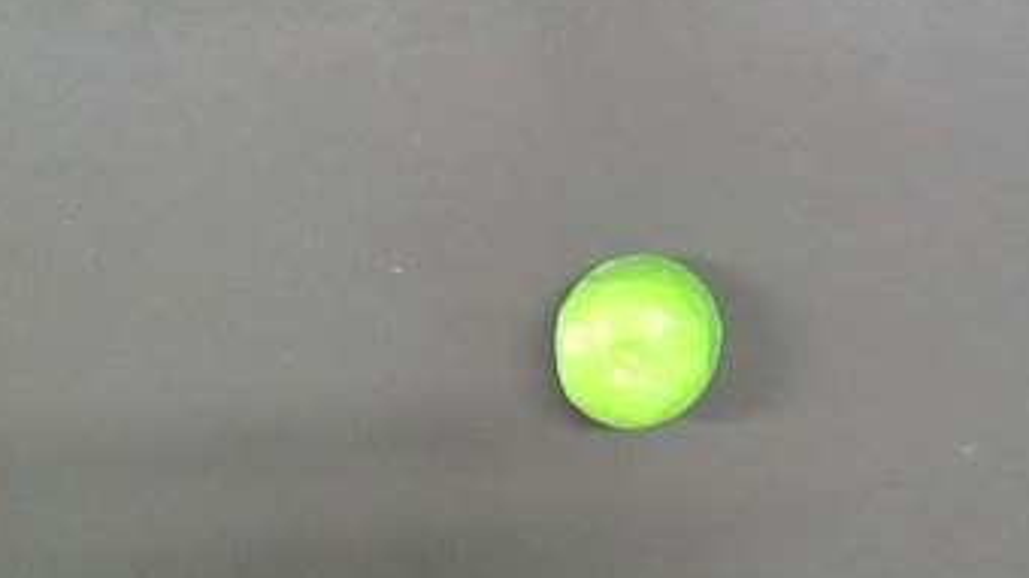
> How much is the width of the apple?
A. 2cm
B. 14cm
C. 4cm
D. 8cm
D
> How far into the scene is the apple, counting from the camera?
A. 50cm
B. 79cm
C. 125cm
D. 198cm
A
